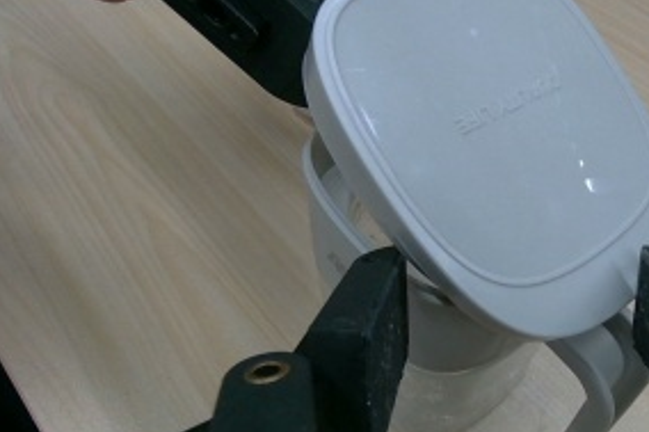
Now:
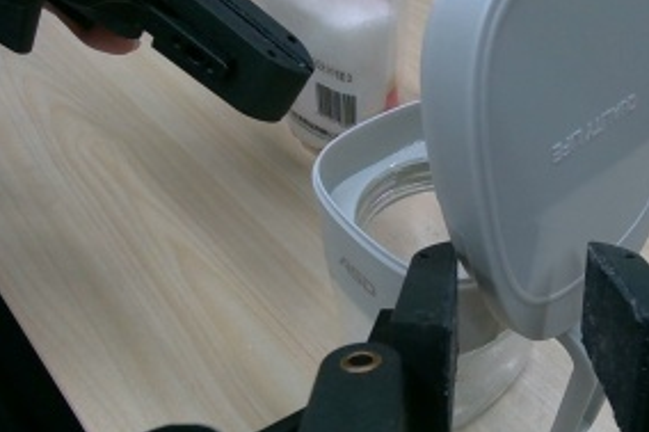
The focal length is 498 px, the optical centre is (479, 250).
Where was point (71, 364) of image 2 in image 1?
[23, 346]
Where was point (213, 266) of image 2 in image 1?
[189, 241]
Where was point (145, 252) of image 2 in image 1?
[113, 222]
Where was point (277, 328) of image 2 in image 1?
[258, 315]
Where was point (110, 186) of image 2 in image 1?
[77, 144]
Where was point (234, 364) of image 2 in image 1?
[208, 354]
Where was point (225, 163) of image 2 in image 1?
[207, 126]
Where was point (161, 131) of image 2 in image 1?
[137, 85]
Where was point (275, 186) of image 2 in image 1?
[262, 155]
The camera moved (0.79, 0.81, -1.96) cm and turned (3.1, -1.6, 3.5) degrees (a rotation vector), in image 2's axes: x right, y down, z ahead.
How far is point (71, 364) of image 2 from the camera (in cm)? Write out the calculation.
In image 1: (23, 346)
Lens distortion: small
Without the rotation = (23, 346) rotated by (-3.1, 1.6, -3.5) degrees = (50, 399)
Parallax in y = 399 − 364 = 35 px
Pixels from centre = 399 − 250 = 149 px
Depth = (focal length × move down − pixels from centre × move ahead) ÷ parallax = (498 × 0.81 − 149 × (-1.96)) ÷ 35 = (403.38 − (-292.04)) ÷ 35 = 695.42 ÷ 35 = 19.9 cm
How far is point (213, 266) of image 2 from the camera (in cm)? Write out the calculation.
In image 1: (189, 241)
Lens distortion: small
Without the rotation = (189, 241) rotated by (-3.1, 1.6, -3.5) degrees = (208, 285)
Parallax in y = 285 − 266 = 19 px
Pixels from centre = 285 − 250 = 35 px
Depth = (focal length × move down − pixels from centre × move ahead) ÷ parallax = (498 × 0.81 − 35 × (-1.96)) ÷ 19 = (403.38 − (-68.6)) ÷ 19 = 471.98 ÷ 19 = 24.8 cm
